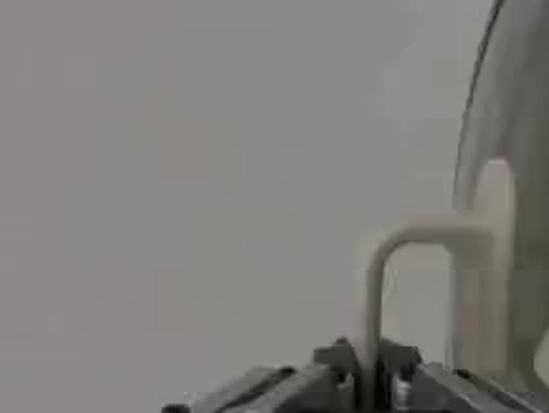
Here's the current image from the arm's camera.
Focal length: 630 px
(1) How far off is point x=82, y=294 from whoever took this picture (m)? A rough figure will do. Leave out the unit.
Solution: 0.53
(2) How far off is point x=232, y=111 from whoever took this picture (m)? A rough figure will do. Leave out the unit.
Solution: 0.49
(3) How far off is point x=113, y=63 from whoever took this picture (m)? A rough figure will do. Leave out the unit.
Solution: 0.48
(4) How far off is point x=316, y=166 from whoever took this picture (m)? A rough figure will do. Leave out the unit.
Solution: 0.50
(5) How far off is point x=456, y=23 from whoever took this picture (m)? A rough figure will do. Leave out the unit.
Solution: 0.46
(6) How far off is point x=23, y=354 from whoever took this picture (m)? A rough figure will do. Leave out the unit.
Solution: 0.54
